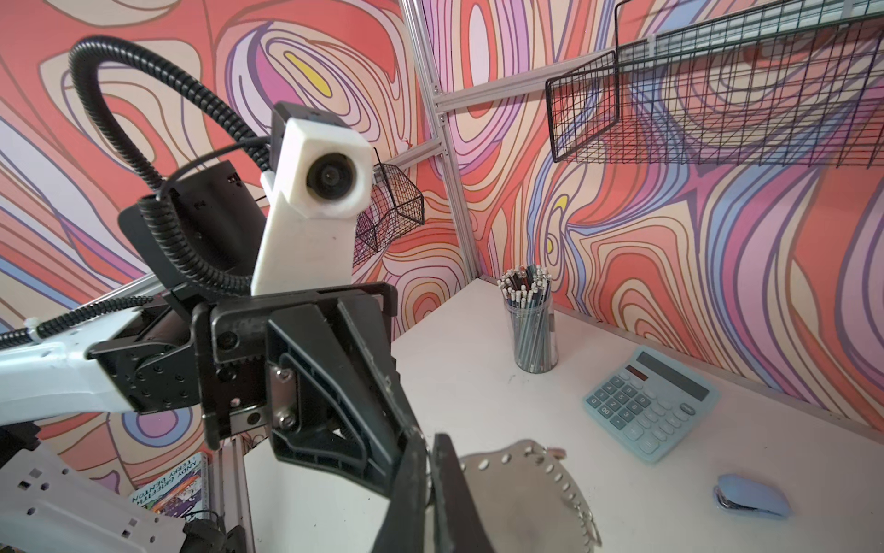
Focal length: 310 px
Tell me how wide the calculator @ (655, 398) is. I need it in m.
0.157 meters
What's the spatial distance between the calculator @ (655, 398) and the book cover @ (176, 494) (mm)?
859 millimeters
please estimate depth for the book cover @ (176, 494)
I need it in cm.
58.6 centimeters
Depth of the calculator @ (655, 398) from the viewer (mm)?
472 millimeters
